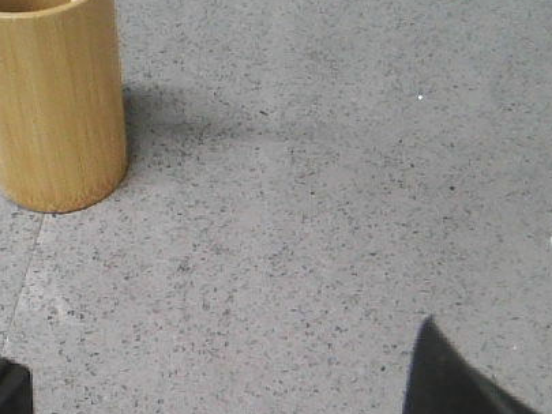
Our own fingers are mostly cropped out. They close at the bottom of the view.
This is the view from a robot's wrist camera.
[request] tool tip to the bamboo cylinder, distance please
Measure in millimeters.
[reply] Distance from the fingertips to the bamboo cylinder: 226 millimeters.
